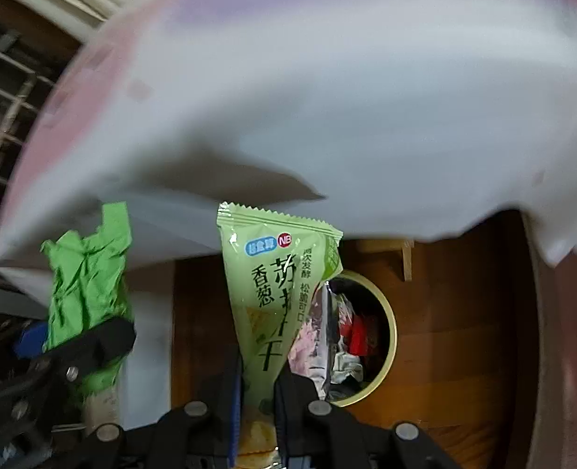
**Question:** Out of the wrapper near (273, 283) and the surface at (29, 180), which is closer in?
**Answer:** The wrapper near (273, 283)

**Question:** Identify the one closer to the camera: the surface at (426, 178) or the surface at (36, 401).
**Answer:** The surface at (36, 401)

**Question:** Estimate how far from the lens the surface at (238, 76) is. Use cm.
**Answer:** ~10.0 cm

**Question:** what's the real distance the surface at (29, 180) to the wrapper near (273, 283)
Use cm.
**Answer:** ~30.8 cm

**Question:** Can you tell if the surface at (72, 352) is more than 20 cm away from the camera? Answer yes or no.
**Answer:** No

**Question:** Give me the depth of the surface at (192, 137). Use cm.
**Answer:** ~10.6 cm

**Question:** Depth to the surface at (460, 249), please. Use cm.
**Answer:** ~62.1 cm

